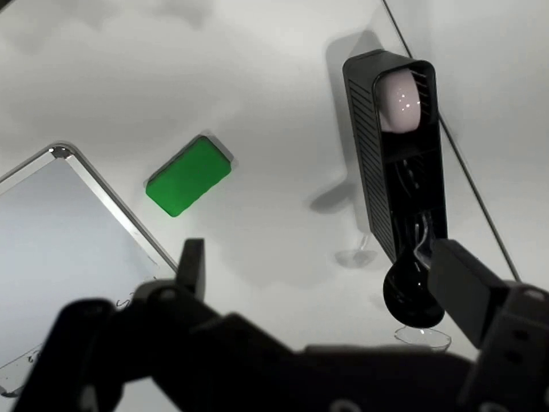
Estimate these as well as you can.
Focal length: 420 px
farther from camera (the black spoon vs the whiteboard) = whiteboard
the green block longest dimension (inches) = 4
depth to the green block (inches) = 21
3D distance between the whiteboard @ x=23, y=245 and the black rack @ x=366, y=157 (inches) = 18
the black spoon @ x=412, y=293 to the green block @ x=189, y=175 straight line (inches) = 11
